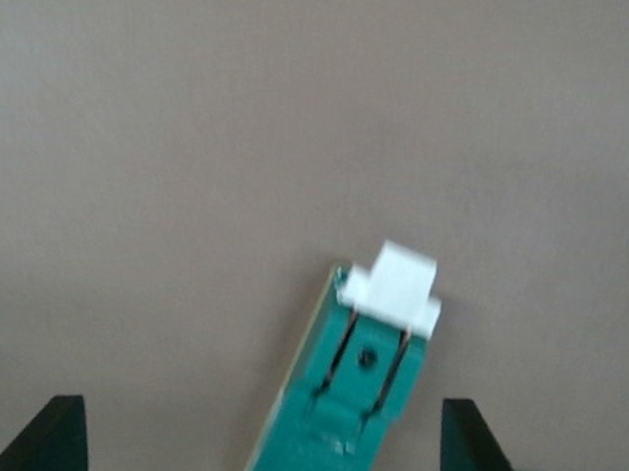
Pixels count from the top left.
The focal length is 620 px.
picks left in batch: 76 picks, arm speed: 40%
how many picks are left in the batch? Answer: There are 76 picks left in the batch.
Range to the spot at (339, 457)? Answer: 0.253 m.
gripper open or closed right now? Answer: Open, fingers apart
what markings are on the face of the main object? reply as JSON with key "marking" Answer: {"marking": "two dark parallel lines with a dark round spot between them"}
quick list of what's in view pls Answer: Teal device with white end piece, two dark gripper fingers, plain grey-brown surface
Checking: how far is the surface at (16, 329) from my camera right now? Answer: 0.275 m.
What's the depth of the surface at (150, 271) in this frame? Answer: 0.280 m.
